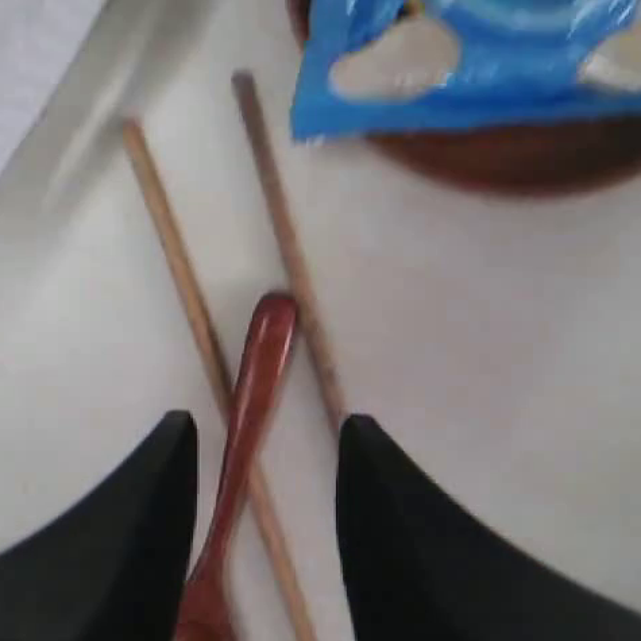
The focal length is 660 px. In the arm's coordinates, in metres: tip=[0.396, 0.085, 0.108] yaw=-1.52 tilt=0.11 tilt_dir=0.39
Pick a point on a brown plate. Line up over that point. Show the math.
Brown plate: pixel (563, 158)
Spot straight below the gripper: (263, 307)
Offset right in the image ≈ 0.095 m
Offset up in the image ≈ 0.053 m
Image right, in the arm's axes = (cos(yaw), sin(yaw)) = (cos(-1.52), sin(-1.52)) = (0.051, -0.999)
Image up, in the arm's axes = (-sin(yaw), cos(yaw)) = (0.999, 0.051)
Move = offset right · image right + offset up · image up = 0.095 · (0.051, -0.999) + 0.053 · (0.999, 0.051) = (0.058, -0.092) m
Target = tip + move = (0.396, 0.085) + (0.058, -0.092) = (0.454, -0.007) m
Distance to move = √(0.058² + (-0.092)²) = 0.109 m
Lined up before moving (within 0.02 m)? 0.109 ≥ 0.02, so no
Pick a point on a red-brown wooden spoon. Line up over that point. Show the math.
Red-brown wooden spoon: pixel (205, 614)
Spot straight below the gripper: (263, 307)
Offset right in the image ≈ -0.018 m
Offset up in the image ≈ -0.119 m
Image right, in the arm's axes = (cos(yaw), sin(yaw)) = (cos(-1.52), sin(-1.52)) = (0.051, -0.999)
Image up, in the arm's axes = (-sin(yaw), cos(yaw)) = (0.999, 0.051)
Move = offset right · image right + offset up · image up = -0.018 · (0.051, -0.999) + (-0.119) · (0.999, 0.051) = (-0.120, 0.012) m
Target = tip + move = (0.396, 0.085) + (-0.120, 0.012) = (0.276, 0.097) m
Distance to move = √((-0.120)² + 0.012²) = 0.121 m
Lined up before moving (within 0.02 m)? 0.121 ≥ 0.02, so no
